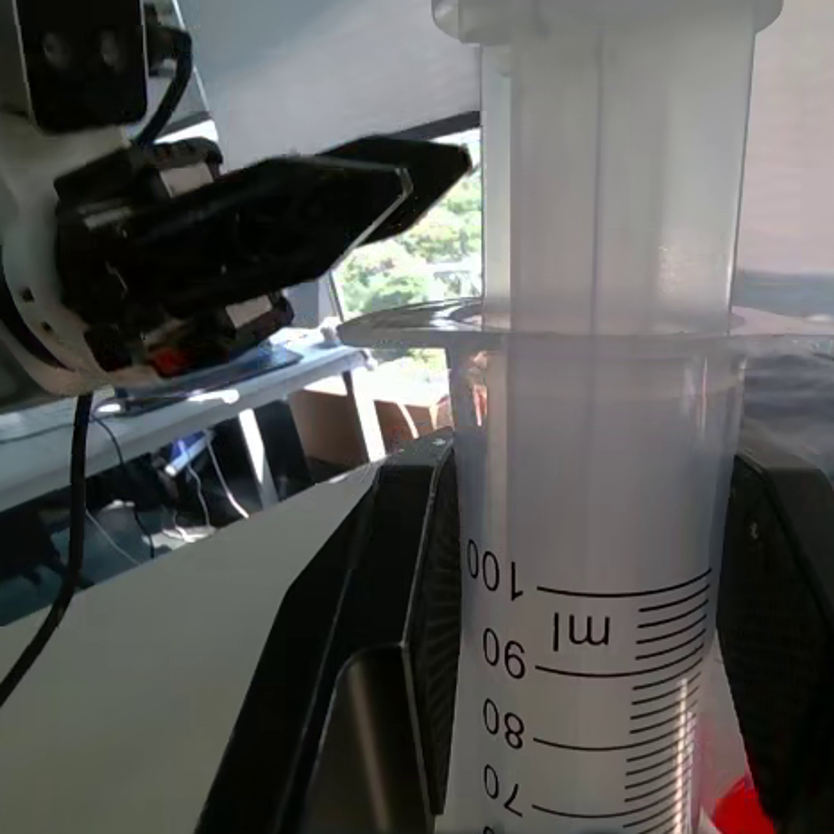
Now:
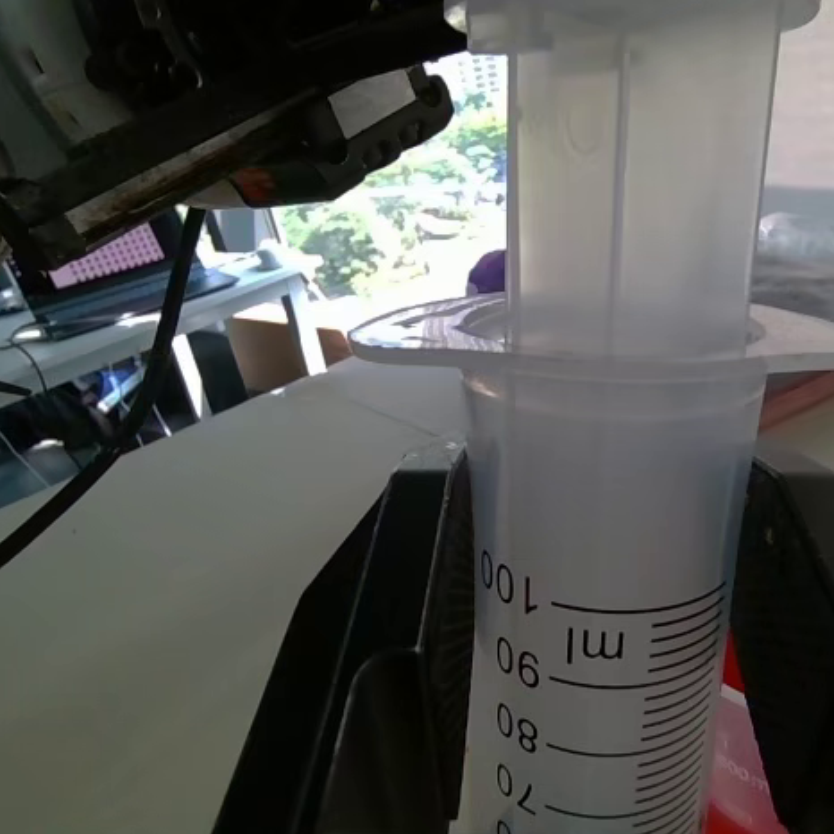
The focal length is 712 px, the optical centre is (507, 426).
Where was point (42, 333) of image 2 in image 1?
[121, 408]
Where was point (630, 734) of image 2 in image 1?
moved
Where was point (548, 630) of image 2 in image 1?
moved
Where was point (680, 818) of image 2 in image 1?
on the gripper
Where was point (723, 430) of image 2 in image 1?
moved
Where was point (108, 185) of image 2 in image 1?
moved
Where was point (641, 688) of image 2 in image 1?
moved
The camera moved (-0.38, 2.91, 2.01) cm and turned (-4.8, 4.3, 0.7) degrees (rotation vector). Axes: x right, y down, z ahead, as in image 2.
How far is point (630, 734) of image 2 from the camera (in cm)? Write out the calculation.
Match in image 1: it moved, so can't triangulate
Estimated depth ≈ 8.4 cm
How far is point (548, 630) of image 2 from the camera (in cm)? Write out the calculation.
Match in image 1: it moved, so can't triangulate
Estimated depth ≈ 8.1 cm
